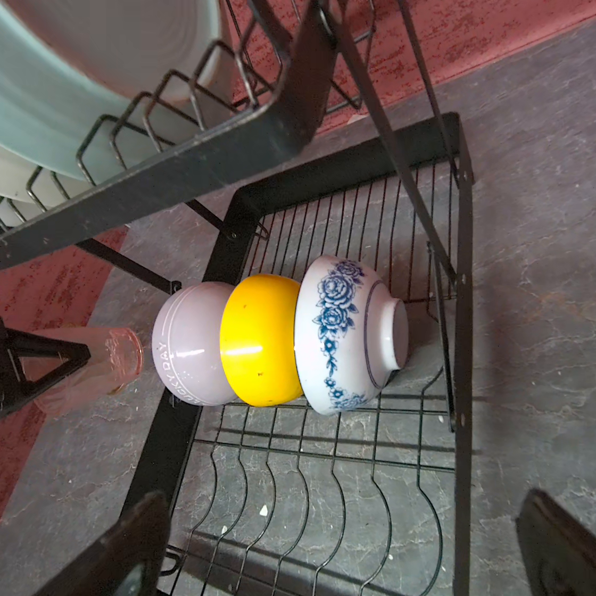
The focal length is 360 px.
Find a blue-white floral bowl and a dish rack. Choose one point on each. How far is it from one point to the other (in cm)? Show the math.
Blue-white floral bowl: pixel (350, 317), depth ≈ 23.3 cm
Dish rack: pixel (321, 508), depth ≈ 30.1 cm
Difference across the image ≈ 15.3 cm
Depth difference = 30.1 - 23.3 = 6.8 cm
Straight-line distance = √(difference across the image² + depth difference²) = √(15.3² + 6.8²) = 16.7 cm
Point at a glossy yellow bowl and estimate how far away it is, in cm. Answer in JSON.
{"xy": [257, 322], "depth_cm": 27.4}
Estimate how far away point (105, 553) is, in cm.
7.3
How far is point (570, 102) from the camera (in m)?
0.345
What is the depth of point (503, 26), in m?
0.414
